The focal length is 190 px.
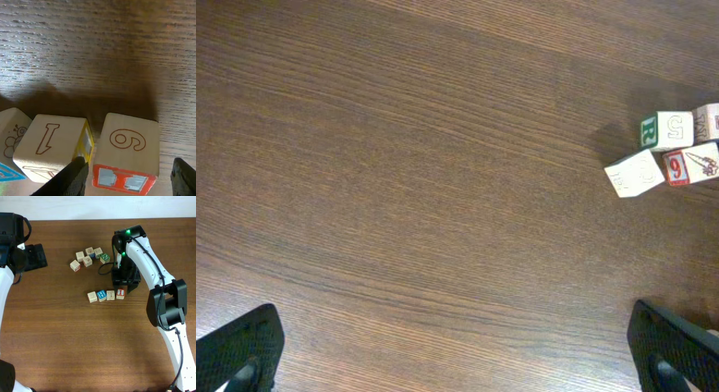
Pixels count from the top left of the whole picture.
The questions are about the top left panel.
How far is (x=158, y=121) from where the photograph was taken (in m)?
0.10

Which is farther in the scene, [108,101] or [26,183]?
[26,183]

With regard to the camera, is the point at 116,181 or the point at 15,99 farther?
the point at 15,99

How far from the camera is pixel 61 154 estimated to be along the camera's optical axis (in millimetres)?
97

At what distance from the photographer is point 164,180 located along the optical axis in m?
0.15

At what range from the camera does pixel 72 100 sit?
106 millimetres

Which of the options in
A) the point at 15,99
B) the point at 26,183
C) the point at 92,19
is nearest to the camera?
the point at 92,19

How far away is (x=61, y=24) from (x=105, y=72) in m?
0.03

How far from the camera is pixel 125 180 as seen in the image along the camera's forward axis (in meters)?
0.09

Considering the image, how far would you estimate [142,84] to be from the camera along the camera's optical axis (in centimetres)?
8.6

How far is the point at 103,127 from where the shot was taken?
0.10 m

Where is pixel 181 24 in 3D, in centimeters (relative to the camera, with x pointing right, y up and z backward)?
(3.0, 2.6, -6.3)

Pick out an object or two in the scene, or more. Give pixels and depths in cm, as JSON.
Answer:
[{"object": "red-faced block", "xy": [127, 148], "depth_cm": 8.9}]

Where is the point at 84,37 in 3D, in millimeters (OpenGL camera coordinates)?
(-5, 24, -77)

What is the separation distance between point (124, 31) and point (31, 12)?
0.04 m

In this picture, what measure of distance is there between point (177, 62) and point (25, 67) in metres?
0.07

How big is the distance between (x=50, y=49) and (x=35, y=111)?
0.161 feet

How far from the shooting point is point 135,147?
89mm
